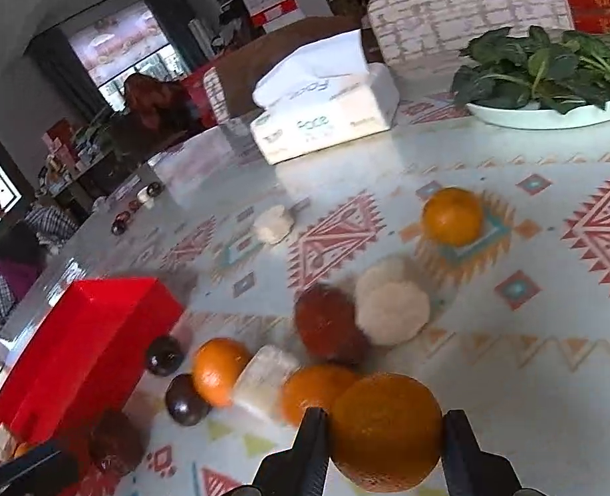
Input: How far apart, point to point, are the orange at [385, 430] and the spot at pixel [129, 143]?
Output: 370.7 cm
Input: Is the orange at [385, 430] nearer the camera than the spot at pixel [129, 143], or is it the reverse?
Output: the orange at [385, 430]
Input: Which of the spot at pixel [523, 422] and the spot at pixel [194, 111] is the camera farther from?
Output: the spot at pixel [194, 111]
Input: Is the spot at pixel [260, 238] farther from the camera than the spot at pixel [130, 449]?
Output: yep
